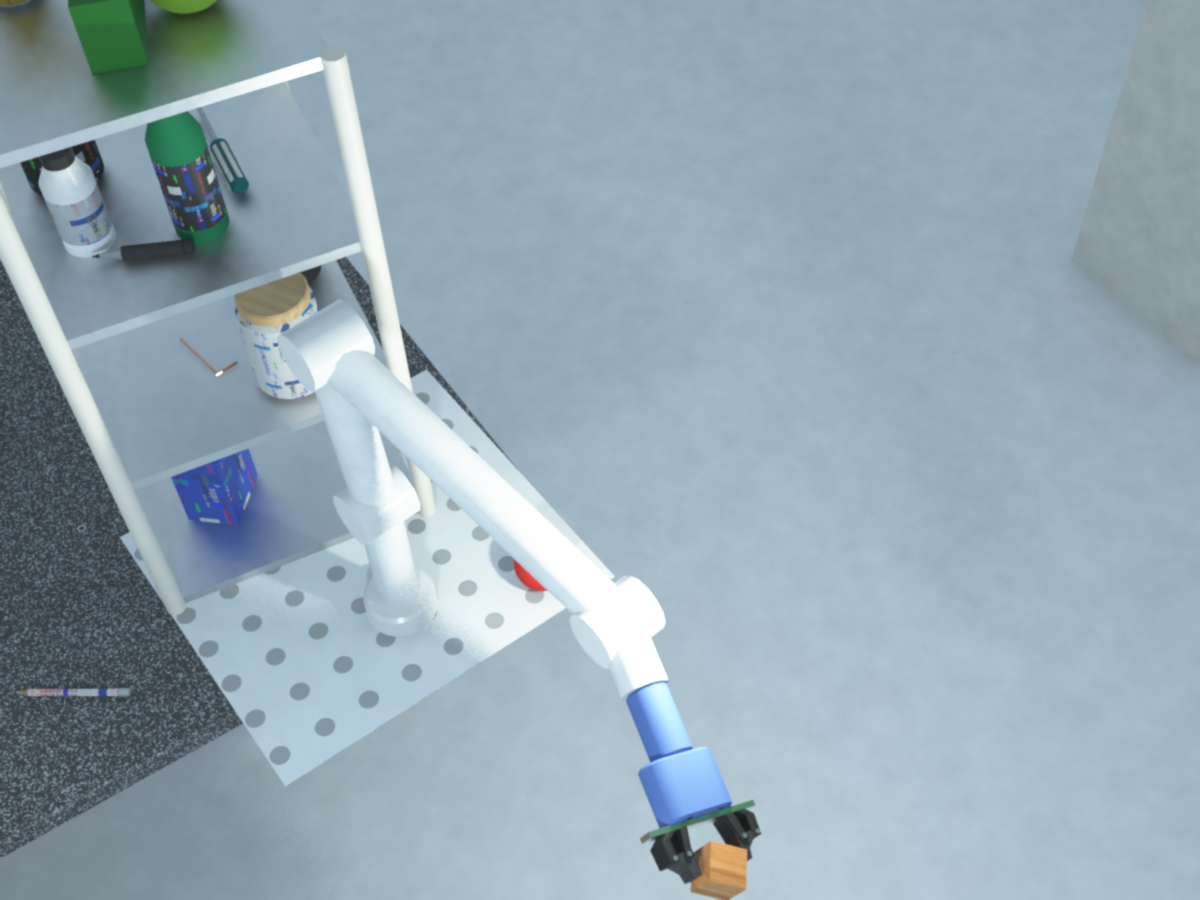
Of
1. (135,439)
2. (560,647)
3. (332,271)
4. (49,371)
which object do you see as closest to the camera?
(135,439)

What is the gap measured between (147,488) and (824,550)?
3.822 feet

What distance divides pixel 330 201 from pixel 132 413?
0.331 meters

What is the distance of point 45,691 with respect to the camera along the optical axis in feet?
5.401

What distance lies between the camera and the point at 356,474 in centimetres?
148.7

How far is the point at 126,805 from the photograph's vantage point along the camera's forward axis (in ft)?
7.455

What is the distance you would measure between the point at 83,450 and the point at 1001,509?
1.493 metres

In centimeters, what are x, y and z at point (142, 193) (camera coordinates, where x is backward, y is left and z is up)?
(-150.1, 45.4, 25.5)

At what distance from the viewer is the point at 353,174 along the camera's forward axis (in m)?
1.374

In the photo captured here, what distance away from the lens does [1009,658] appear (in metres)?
2.380

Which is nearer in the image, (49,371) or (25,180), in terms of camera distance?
(25,180)

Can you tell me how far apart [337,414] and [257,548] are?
1.269 feet

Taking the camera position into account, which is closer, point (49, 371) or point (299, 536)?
point (299, 536)

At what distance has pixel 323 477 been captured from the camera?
5.948 feet

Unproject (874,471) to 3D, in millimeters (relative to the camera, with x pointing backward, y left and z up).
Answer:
(-2620, -476, -37)

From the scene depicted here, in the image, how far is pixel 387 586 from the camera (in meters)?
1.631

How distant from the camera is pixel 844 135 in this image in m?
3.176
